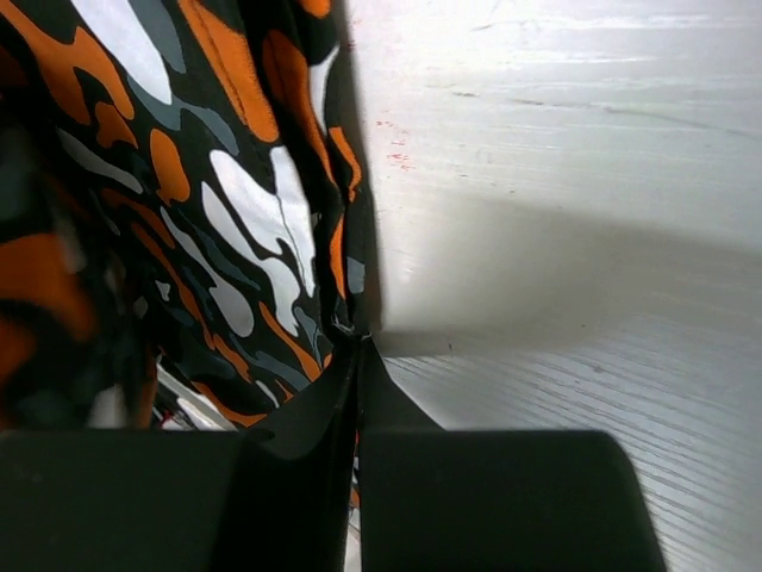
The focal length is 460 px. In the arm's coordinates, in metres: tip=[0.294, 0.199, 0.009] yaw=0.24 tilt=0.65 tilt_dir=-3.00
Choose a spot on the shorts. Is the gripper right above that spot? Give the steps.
Shorts: pixel (179, 179)
Where the gripper would land: (363, 346)
Offset right in the picture ~ -0.059 m
Offset up in the picture ~ 0.046 m
Picture right, in the arm's axes = (cos(yaw), sin(yaw)) = (cos(0.24), sin(0.24)) = (0.971, 0.238)
Picture up, in the arm's axes = (-sin(yaw), cos(yaw)) = (-0.238, 0.971)
Move = offset right * picture right + offset up * picture up = -0.059 * (0.971, 0.238) + 0.046 * (-0.238, 0.971) = (-0.068, 0.031) m
Target = tip + move = (0.294, 0.199) + (-0.068, 0.031) = (0.226, 0.230) m
Distance to move = sqrt((-0.068)**2 + 0.031**2) = 0.075 m
Lined up (within 0.02 m)? 0.075 >= 0.02, so no
